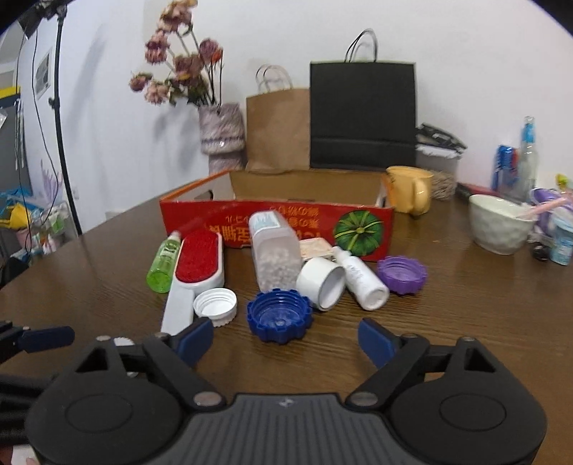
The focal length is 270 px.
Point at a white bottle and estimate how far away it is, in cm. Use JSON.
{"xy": [371, 293], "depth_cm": 23.0}
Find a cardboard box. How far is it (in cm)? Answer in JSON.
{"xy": [341, 207], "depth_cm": 29.6}
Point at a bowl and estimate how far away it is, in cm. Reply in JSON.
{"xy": [496, 228], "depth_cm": 29.8}
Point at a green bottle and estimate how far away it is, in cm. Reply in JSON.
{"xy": [160, 277], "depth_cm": 27.0}
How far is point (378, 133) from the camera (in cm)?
53.6
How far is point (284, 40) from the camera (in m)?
0.579
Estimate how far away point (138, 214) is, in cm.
56.2
